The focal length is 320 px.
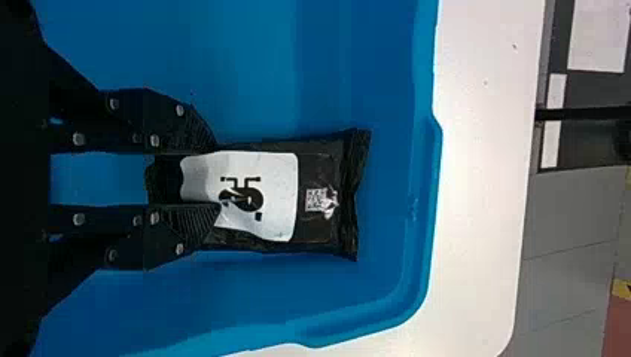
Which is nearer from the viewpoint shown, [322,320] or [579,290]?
[322,320]

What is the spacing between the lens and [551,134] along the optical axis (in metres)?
1.421

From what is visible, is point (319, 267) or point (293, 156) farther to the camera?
point (319, 267)

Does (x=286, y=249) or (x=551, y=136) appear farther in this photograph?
(x=551, y=136)

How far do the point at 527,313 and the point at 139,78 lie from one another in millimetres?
1863

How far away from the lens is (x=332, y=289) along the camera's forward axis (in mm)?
196

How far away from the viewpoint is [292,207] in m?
0.196

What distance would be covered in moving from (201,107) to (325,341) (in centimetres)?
15.4

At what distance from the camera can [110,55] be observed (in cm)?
17.8

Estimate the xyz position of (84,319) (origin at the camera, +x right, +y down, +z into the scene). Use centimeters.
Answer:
(-11.6, 7.0, 15.8)

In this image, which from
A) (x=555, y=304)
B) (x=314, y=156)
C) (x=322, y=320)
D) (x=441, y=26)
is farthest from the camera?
(x=555, y=304)

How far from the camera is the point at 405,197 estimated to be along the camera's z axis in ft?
0.621

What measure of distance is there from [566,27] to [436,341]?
1622mm

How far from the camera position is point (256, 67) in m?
0.208

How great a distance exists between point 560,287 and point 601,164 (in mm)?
646

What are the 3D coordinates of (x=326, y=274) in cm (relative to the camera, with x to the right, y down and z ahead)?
(0.4, 6.3, 21.0)

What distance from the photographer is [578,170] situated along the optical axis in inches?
59.97

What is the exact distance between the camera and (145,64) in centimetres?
18.5

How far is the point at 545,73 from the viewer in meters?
1.357

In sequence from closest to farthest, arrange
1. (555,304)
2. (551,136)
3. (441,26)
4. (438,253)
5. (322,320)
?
(322,320) < (441,26) < (438,253) < (551,136) < (555,304)

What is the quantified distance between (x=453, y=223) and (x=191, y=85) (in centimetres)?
23.8

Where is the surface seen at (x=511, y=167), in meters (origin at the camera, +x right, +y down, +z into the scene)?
(0.181, -0.009, 0.304)

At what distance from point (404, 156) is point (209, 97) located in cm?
12.4
